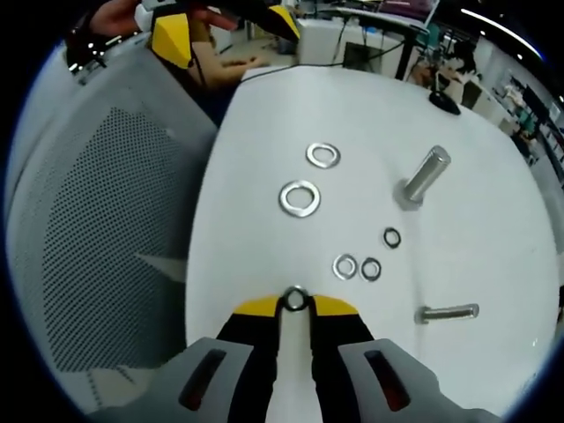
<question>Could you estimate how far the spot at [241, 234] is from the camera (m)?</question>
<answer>0.147</answer>
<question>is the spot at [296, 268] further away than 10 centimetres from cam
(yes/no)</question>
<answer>yes</answer>
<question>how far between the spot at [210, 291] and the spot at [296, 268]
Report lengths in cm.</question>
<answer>6.9</answer>
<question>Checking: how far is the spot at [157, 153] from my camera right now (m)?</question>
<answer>0.159</answer>
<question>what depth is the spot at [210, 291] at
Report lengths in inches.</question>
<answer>5.0</answer>
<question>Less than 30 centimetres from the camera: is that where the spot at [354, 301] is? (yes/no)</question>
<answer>yes</answer>
